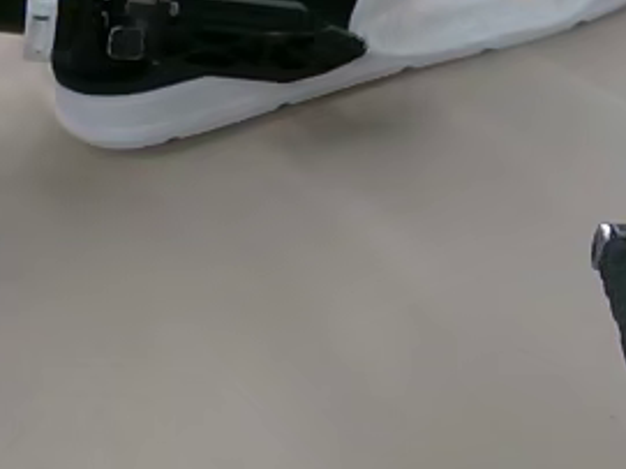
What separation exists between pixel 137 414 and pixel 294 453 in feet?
0.150

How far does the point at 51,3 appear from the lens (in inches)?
10.79

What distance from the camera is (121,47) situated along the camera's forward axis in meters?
0.282

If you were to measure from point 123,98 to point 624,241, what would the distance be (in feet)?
0.791

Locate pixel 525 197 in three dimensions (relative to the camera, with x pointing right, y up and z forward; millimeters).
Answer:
(65, 12, 291)

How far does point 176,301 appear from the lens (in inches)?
10.82

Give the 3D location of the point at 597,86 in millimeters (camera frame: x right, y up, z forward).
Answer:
(99, 53, 328)

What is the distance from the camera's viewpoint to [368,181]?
30.4 cm

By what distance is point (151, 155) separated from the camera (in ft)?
1.080

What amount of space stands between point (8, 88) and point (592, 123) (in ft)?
0.762

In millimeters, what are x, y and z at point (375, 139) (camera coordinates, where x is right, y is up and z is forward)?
(21, 34, 320)

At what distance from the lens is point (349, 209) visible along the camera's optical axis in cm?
29.5

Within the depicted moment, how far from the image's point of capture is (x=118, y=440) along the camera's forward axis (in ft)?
0.791

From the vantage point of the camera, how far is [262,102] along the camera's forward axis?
12.96 inches

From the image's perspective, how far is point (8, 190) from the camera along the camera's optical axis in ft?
1.059
